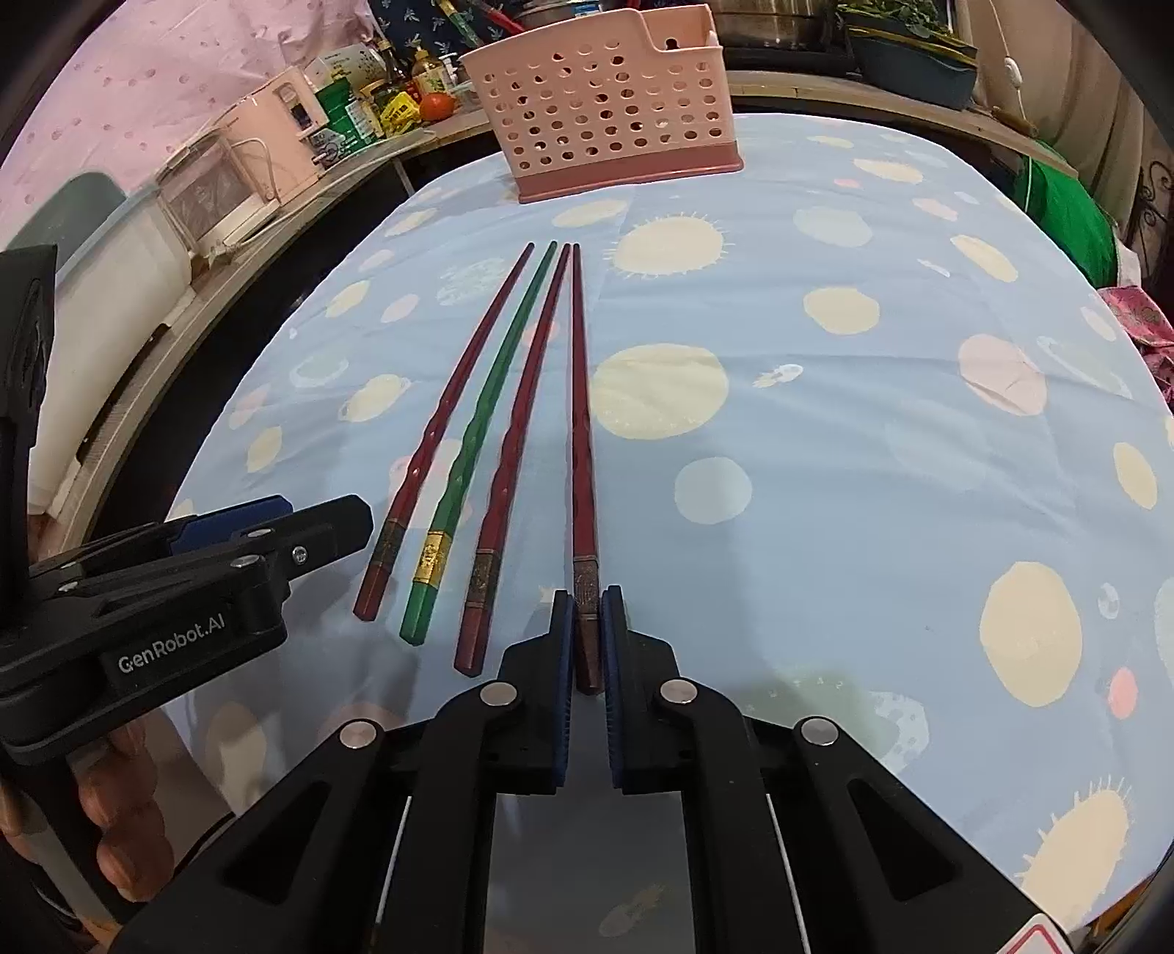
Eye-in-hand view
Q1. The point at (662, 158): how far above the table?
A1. Roughly 1.5 centimeters.

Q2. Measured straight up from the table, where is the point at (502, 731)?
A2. Roughly 5.0 centimeters.

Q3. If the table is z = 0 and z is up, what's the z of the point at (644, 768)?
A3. Roughly 4.9 centimeters.

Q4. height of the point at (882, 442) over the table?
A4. Roughly 0.0 centimeters.

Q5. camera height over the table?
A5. Roughly 12.3 centimeters.

